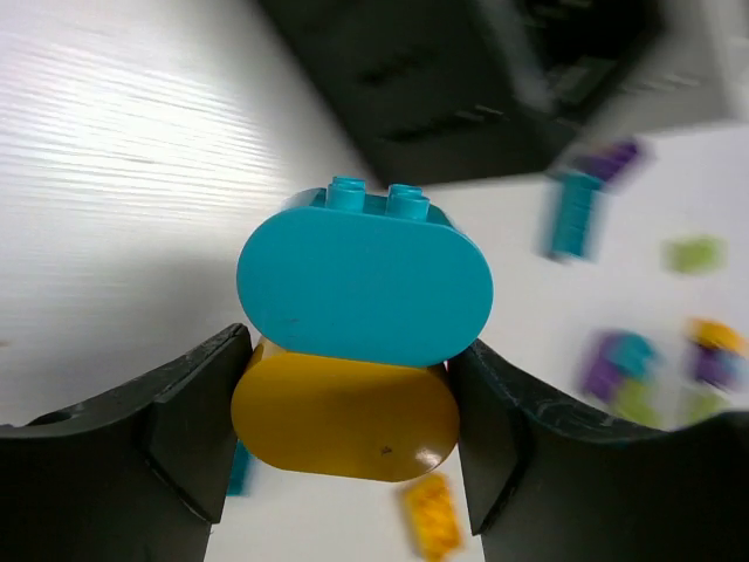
(1) Does the teal rounded lego at (359, 275) fit in 2.1 centimeters of space side to side?
(A) Yes (B) No
Solution: (B)
(2) How long is the yellow-orange rounded lego at (308, 412), as best you can tell?
(A) 3.0 centimeters (B) 1.5 centimeters (C) 6.1 centimeters
Solution: (C)
(3) The teal rounded lego at (359, 275), length end to end?
(A) 6.1 centimeters (B) 0.8 centimeters (C) 3.1 centimeters (D) 1.6 centimeters
Solution: (A)
(4) Report the depth value at the teal rounded lego at (359, 275).
(A) 43.2 centimeters (B) 11.1 centimeters (C) 85.0 centimeters (D) 21.9 centimeters
Solution: (B)
